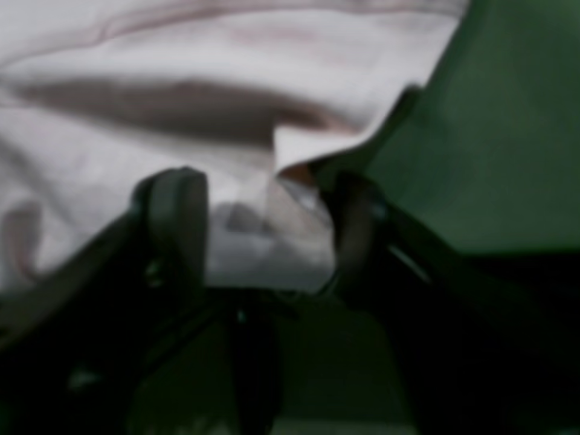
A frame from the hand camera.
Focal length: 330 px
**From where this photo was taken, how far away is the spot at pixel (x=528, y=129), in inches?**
About 4.4 inches from the camera.

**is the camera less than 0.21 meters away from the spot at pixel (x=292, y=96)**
yes

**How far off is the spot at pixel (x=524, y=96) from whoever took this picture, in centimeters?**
11.2 centimeters, roughly.

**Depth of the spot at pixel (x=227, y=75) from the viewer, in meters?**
Roughly 0.105 meters from the viewpoint.

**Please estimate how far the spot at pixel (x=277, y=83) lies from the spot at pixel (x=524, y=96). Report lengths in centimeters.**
Close to 8.0 centimeters.

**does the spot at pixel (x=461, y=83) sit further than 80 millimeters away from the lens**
yes

